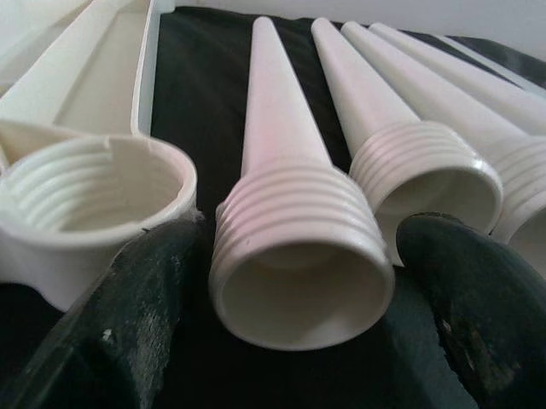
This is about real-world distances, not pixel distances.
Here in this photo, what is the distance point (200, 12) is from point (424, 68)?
35.8 centimetres

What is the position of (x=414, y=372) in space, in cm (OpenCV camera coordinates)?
(3.9, 4.7, 9.5)

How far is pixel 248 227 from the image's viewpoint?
83mm

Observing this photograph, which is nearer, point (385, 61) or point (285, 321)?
point (285, 321)

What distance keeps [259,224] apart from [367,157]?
0.235 ft

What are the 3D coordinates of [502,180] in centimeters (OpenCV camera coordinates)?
(8.2, -0.7, 12.3)

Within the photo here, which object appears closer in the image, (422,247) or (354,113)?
(422,247)

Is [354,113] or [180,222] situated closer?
[180,222]

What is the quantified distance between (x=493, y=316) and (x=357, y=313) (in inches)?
1.45

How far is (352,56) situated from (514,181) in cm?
17.7

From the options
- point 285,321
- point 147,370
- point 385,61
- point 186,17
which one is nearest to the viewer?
point 147,370

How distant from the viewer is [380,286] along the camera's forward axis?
0.301 ft

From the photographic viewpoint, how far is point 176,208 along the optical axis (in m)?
0.091

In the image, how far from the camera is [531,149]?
0.128 meters

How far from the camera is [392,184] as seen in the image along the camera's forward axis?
0.112 metres

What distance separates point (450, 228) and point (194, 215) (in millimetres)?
71

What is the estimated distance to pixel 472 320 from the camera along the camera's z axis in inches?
2.62

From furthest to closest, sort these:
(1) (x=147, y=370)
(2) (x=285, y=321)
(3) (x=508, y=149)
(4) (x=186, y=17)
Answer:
(4) (x=186, y=17)
(3) (x=508, y=149)
(2) (x=285, y=321)
(1) (x=147, y=370)

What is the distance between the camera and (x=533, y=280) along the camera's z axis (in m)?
0.061

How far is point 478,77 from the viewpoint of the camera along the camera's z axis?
24.1 centimetres

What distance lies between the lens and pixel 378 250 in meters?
0.086

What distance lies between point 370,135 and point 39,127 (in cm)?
12.6

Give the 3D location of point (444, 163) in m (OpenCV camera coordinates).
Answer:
(0.053, -0.011, 0.106)
